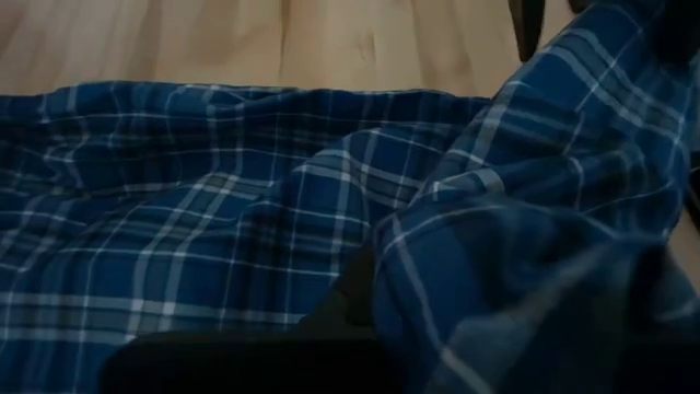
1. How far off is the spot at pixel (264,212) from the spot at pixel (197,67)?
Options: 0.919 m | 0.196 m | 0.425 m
0.196 m
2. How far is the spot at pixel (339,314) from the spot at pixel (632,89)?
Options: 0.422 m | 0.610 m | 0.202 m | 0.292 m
0.202 m
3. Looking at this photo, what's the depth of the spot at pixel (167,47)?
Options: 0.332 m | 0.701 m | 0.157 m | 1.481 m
0.332 m
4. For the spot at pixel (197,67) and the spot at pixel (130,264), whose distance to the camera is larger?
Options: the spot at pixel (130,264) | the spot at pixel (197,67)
the spot at pixel (197,67)
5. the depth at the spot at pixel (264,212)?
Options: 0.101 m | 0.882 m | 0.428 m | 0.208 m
0.208 m
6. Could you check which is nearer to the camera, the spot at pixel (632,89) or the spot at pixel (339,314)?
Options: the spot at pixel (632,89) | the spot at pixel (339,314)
the spot at pixel (339,314)
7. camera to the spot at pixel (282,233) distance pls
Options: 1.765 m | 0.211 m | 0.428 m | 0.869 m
0.211 m
